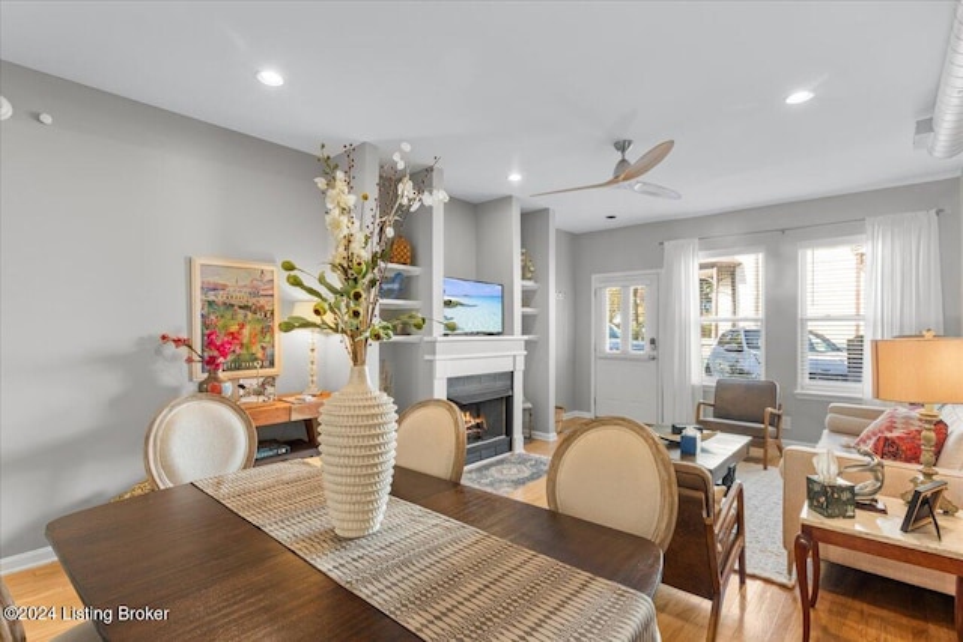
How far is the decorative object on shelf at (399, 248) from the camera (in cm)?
424.6
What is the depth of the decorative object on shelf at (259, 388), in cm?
337.5
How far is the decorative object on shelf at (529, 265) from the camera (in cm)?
554.3
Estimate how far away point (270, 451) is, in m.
3.238
